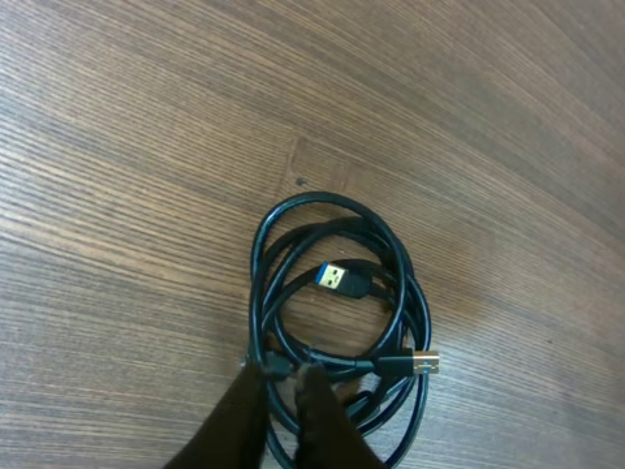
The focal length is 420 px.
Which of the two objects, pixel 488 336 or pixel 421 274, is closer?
pixel 421 274

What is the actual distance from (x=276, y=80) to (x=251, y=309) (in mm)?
124

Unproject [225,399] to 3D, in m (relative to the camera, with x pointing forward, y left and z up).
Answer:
(0.074, 0.015, -0.029)

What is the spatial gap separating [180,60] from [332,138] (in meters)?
0.093

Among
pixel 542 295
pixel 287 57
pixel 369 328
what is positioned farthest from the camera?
pixel 542 295

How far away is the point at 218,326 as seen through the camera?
21.0 cm

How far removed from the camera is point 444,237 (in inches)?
11.37

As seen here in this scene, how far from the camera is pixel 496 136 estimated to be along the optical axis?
31.7 cm

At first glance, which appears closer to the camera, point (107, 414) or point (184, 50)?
point (107, 414)

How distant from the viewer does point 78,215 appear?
0.592 feet

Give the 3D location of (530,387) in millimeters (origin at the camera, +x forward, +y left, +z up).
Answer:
(329, -166, -117)

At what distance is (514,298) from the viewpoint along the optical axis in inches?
12.69

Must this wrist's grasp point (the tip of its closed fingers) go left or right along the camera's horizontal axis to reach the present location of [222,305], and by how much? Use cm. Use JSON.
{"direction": "left", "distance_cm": 3.9}

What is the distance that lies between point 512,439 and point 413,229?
0.180 meters

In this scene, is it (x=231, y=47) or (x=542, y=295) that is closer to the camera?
(x=231, y=47)

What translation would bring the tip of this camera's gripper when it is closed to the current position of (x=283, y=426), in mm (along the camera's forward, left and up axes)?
(117, 8, -63)

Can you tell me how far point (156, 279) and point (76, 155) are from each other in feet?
0.217

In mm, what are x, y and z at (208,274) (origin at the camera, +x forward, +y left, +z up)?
(209, 52, -20)

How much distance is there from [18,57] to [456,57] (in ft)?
0.862

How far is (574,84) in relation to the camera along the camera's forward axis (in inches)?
14.49

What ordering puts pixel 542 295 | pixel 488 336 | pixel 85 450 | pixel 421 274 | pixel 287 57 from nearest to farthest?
pixel 85 450 < pixel 287 57 < pixel 421 274 < pixel 488 336 < pixel 542 295

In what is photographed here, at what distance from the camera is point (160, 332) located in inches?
7.74

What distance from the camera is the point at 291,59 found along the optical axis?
235 mm

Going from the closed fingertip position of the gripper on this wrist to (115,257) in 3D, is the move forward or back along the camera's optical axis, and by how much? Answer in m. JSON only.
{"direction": "forward", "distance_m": 0.093}

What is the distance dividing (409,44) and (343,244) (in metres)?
0.140

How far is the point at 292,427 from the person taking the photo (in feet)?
0.689

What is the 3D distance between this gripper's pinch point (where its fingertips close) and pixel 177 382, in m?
0.126
